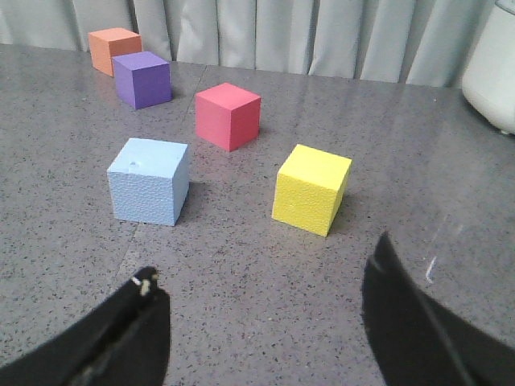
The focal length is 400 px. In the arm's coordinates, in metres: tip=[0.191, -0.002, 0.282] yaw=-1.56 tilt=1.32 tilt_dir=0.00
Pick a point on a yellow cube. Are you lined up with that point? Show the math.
Yellow cube: at (314, 176)
Where the gripper would land, going straight down: below the image
Offset right in the image ≈ 0.057 m
Offset up in the image ≈ 0.235 m
Image right, in the arm's axes = (cos(yaw), sin(yaw)) = (cos(-1.56), sin(-1.56)) = (0.011, -1.000)
Image up, in the arm's axes = (-sin(yaw), cos(yaw)) = (1.000, 0.011)
Move = offset right · image right + offset up · image up = 0.057 · (0.011, -1.000) + 0.235 · (1.000, 0.011) = (0.236, -0.054) m
Target = tip + move = (0.191, -0.002) + (0.236, -0.054) = (0.427, -0.056) m
Distance to move = √(0.236² + (-0.054)²) = 0.242 m
Lined up (within 0.02 m)? 0.242 ≥ 0.02, so no
